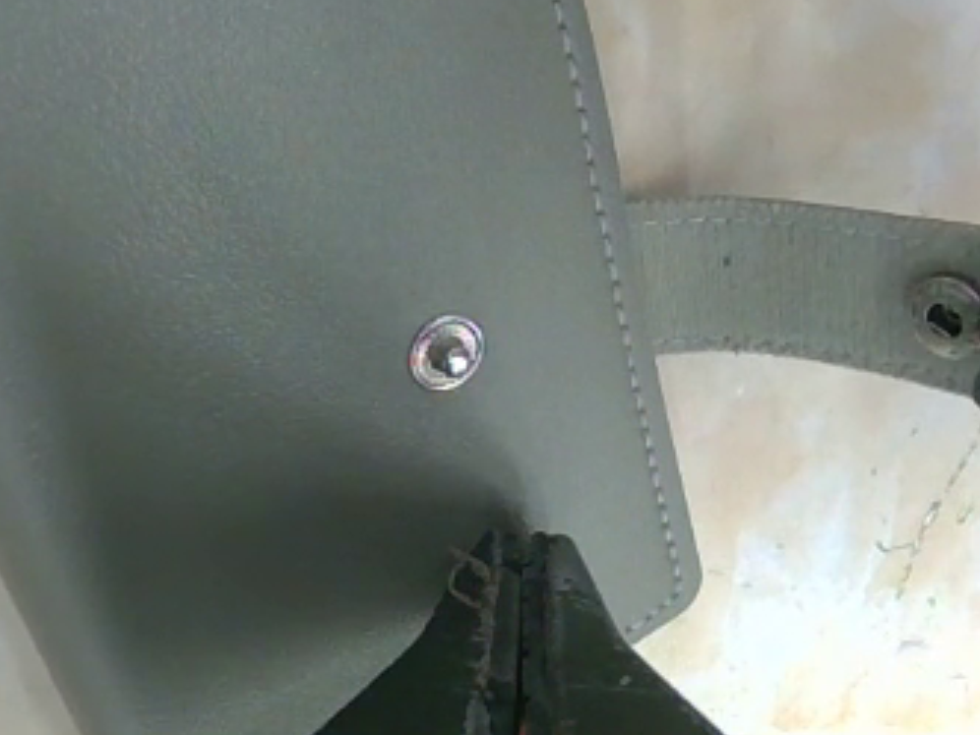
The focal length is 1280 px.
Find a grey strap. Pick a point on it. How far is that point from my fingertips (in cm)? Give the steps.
Where the fingertips would meet: at (523, 567), depth ≈ 14.9 cm
Grey strap: at (863, 290), depth ≈ 14.5 cm
Forward = object depth − fingertip depth = 14.5 − 14.9 = -0.4 cm
Right of the fingertips ≈ 3.9 cm
Down from the fingertips ≈ -3.2 cm
Distance = √(forward² + right² + down²) = √((-0.4)² + 3.9² + (-3.2)²) = 5.1 cm
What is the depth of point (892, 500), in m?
0.205
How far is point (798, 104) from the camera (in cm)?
17.1
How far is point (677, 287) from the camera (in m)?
0.154
